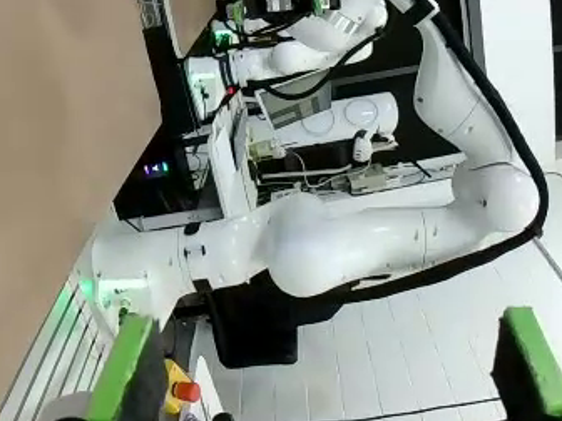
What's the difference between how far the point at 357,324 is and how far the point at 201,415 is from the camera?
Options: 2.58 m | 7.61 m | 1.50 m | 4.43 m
2.58 m

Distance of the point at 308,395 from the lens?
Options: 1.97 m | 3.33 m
3.33 m

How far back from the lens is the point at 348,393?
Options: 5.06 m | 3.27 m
3.27 m

